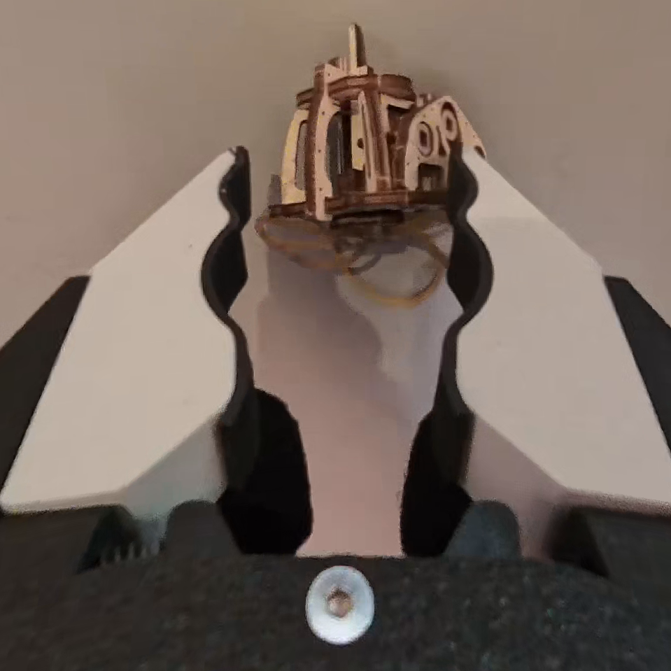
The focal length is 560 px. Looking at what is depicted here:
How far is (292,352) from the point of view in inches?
7.85

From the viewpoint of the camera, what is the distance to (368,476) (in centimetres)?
21.5

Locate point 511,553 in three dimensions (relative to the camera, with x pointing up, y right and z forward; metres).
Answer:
(-0.021, 0.018, 0.063)

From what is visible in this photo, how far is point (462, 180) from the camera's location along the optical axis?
11.5cm

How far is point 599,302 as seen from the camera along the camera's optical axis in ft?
0.290

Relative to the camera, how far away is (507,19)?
14.7 centimetres

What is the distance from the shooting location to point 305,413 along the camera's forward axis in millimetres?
208

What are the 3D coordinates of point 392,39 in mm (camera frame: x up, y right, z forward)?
(89, 17, 153)

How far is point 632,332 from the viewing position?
8.4cm

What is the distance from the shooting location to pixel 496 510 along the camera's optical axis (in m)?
0.065

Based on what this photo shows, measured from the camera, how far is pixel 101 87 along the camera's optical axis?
0.169m
